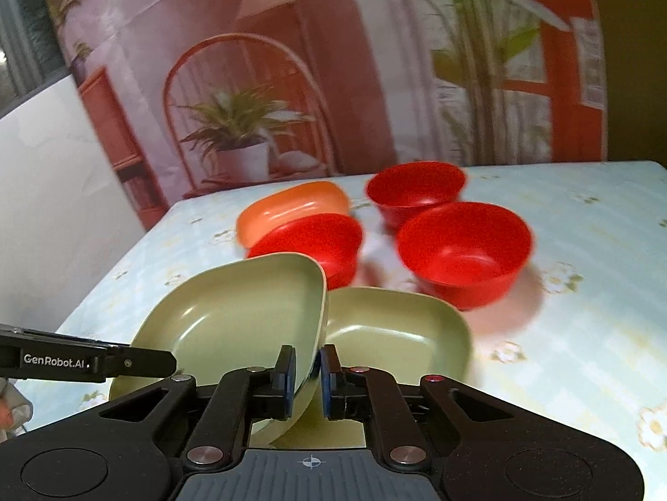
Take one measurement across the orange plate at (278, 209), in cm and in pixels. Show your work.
Actual size ≈ 15.0 cm
Edges: (236, 229), (344, 192)
Size in the image = √((344 − 236)² + (229 − 192)²) = 114 px
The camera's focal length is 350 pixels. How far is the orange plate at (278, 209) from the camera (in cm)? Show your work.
Depth = focal length × actual size ÷ size in the image = 350 × 15.0 ÷ 114 = 46.1 cm
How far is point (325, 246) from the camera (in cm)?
36.4
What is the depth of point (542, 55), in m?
0.35
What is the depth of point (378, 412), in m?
0.07
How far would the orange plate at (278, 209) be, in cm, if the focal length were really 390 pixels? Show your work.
Depth = focal length × actual size ÷ size in the image = 390 × 15.0 ÷ 114 = 51.3 cm
